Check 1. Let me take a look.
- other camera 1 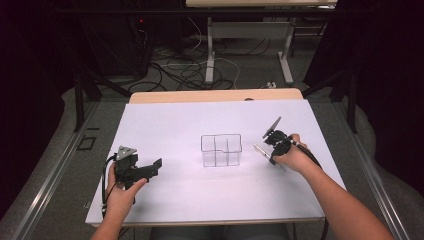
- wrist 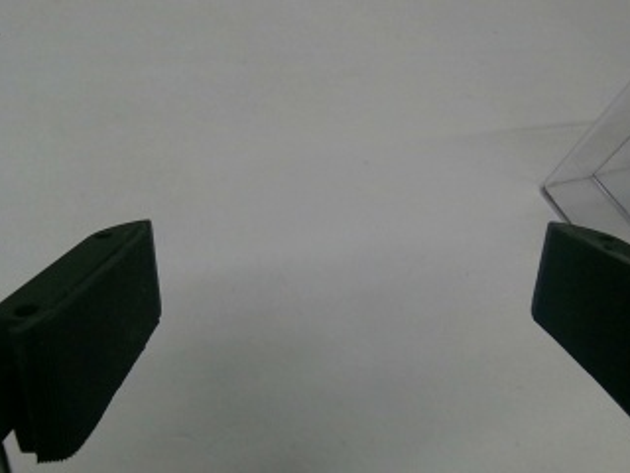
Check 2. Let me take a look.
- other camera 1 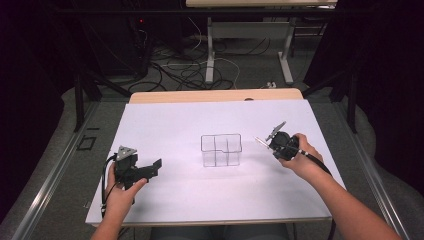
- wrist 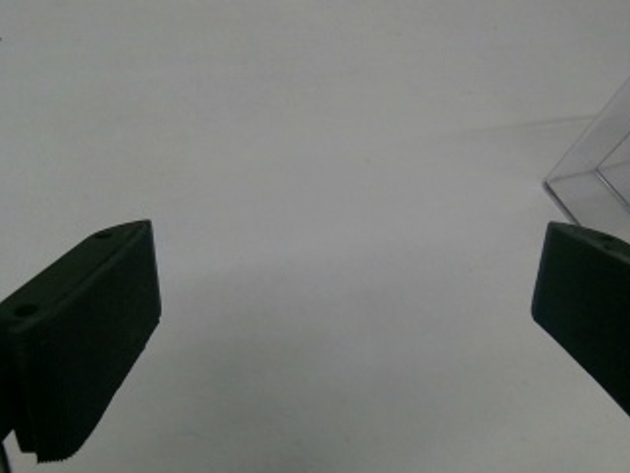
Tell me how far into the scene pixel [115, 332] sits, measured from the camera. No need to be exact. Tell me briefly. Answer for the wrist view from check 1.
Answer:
Depth: 3 inches.
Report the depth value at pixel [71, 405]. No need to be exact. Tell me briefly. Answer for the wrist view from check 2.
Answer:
I'd say 3 inches.
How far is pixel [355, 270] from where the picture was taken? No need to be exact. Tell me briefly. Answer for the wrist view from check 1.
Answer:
It's 8 inches away.
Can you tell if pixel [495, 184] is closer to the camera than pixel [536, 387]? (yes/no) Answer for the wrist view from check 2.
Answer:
No.
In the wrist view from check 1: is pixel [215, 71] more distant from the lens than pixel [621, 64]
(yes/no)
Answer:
No.
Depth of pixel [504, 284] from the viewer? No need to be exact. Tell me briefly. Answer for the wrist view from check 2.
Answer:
Approximately 8 inches.
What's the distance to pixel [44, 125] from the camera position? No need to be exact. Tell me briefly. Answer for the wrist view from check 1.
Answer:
It's 8 inches away.
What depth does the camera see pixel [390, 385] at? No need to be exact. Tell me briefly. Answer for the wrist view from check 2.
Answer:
Estimated at 7 inches.
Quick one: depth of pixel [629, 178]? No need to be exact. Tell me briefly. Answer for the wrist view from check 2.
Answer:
Approximately 8 inches.
